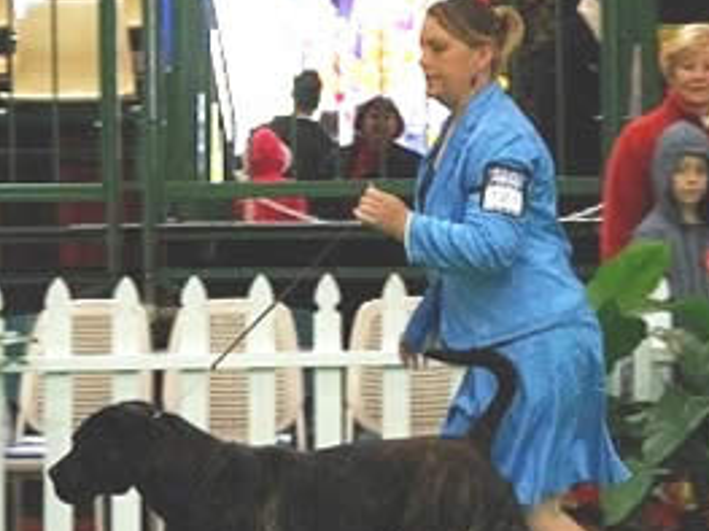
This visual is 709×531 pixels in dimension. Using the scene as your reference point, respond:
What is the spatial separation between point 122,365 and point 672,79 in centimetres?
162

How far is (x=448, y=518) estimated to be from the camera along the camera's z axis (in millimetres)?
12413

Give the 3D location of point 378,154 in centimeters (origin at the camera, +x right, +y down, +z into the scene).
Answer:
(8, -35, 1880)

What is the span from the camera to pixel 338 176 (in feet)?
60.3

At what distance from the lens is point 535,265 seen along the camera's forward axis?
12.8m

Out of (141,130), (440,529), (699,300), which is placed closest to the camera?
(440,529)

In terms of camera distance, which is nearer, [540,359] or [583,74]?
[540,359]

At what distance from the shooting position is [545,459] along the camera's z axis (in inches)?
502

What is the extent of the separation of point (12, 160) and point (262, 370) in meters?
3.06

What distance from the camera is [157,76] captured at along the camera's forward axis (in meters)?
18.1

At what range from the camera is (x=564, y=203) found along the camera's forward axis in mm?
19105

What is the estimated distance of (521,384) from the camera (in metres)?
12.8

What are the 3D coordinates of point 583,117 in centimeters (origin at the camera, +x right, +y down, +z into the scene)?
(76, -49, 1986)

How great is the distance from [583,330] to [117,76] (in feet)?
18.5

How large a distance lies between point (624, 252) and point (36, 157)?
4744 mm

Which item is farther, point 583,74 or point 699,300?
point 583,74

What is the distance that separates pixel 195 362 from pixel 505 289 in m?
2.89

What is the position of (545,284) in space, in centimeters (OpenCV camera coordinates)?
(41, 4, 1280)

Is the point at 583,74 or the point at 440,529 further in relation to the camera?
the point at 583,74

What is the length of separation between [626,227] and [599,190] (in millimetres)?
2866

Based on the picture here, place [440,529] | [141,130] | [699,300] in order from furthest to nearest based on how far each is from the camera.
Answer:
[141,130], [699,300], [440,529]

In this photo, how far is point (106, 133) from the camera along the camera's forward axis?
18001 millimetres

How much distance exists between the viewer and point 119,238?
18160 millimetres
